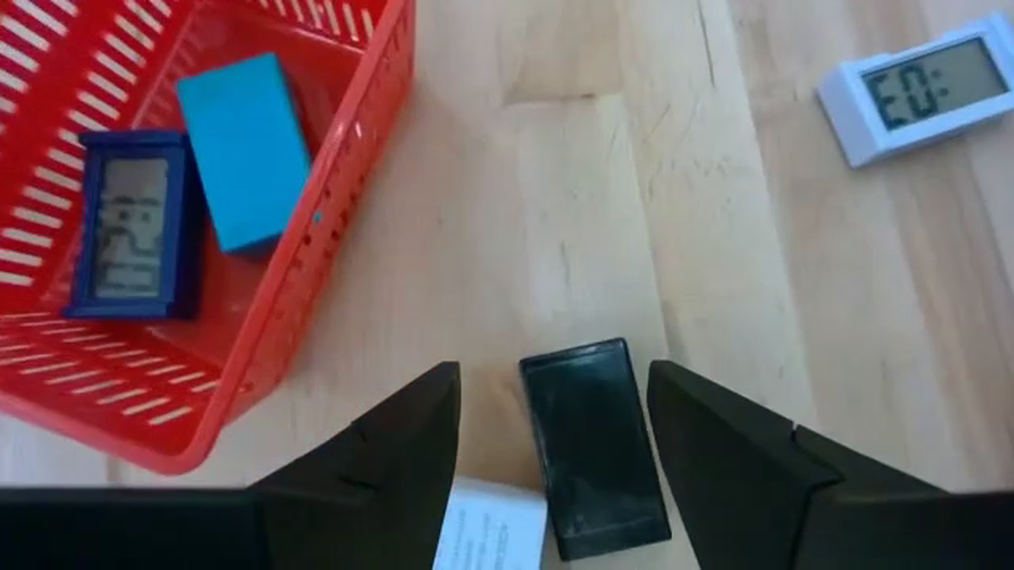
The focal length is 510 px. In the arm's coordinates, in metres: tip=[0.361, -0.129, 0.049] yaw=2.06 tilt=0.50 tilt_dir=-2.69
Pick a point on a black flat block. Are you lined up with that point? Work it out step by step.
Black flat block: pixel (594, 452)
Where the gripper would land: (543, 376)
Gap right in the image ≈ 0.015 m
Gap up in the image ≈ -0.021 m
Image right, in the arm's axes = (cos(yaw), sin(yaw)) = (cos(2.06), sin(2.06)) = (-0.470, 0.883)
Image up, in the arm's axes = (-sin(yaw), cos(yaw)) = (-0.883, -0.470)
Move = gap right × image right + gap up × image up = 0.015 × (-0.470, 0.883) + (-0.021) × (-0.883, -0.470) = (0.011, 0.023) m
New position = tip + move = (0.361, -0.129) + (0.011, 0.023) = (0.372, -0.106) m
Distance to move = √(0.011² + 0.023²) = 0.025 m
Lined up (within 0.02 m)? 0.025 ≥ 0.02, so no
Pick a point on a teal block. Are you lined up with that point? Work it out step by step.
Teal block: pixel (246, 151)
Where the gripper would land: (543, 376)
Gap right in the image ≈ -0.093 m
Gap up in the image ≈ 0.071 m
Image right, in the arm's axes = (cos(yaw), sin(yaw)) = (cos(2.06), sin(2.06)) = (-0.470, 0.883)
Image up, in the arm's axes = (-sin(yaw), cos(yaw)) = (-0.883, -0.470)
Move = gap right × image right + gap up × image up = -0.093 × (-0.470, 0.883) + 0.071 × (-0.883, -0.470) = (-0.019, -0.115) m
New position = tip + move = (0.361, -0.129) + (-0.019, -0.115) = (0.342, -0.244) m
Distance to move = √((-0.019)² + (-0.115)²) = 0.117 m
Lined up (within 0.02 m)? 0.117 ≥ 0.02, so no
